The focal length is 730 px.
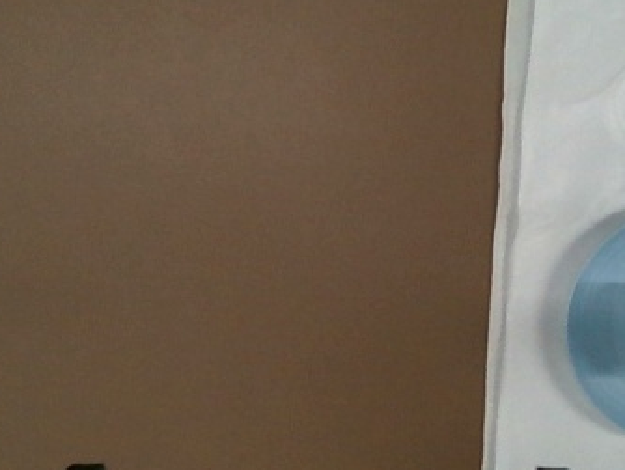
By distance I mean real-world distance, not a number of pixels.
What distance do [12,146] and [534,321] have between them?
18.26 inches

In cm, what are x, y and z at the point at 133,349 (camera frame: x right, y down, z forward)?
(-15.4, 9.9, 63.7)

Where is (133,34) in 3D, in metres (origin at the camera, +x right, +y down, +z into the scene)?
(-0.146, -0.165, 0.607)

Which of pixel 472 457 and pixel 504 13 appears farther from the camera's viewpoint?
pixel 472 457

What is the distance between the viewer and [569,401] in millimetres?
587

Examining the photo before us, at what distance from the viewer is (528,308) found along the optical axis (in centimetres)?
58.4

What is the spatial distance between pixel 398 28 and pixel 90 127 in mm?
269

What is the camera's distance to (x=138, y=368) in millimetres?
638

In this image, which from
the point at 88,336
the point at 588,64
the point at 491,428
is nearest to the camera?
the point at 588,64

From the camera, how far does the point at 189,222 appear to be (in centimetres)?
61.9

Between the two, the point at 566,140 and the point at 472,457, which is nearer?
the point at 566,140

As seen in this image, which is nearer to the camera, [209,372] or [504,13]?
[504,13]

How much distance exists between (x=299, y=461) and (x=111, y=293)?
21.7 centimetres

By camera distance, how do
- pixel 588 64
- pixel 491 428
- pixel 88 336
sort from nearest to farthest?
1. pixel 588 64
2. pixel 491 428
3. pixel 88 336

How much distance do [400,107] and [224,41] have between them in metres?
0.153

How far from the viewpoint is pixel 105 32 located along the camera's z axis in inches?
24.02

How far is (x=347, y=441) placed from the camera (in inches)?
24.35

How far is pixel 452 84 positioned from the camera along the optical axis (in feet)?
1.884

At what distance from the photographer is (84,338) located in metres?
0.642

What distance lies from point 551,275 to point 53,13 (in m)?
0.464

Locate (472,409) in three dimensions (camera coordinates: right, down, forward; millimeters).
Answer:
(136, 147, 600)

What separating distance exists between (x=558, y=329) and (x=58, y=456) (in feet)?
1.476

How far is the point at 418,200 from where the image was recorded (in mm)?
589
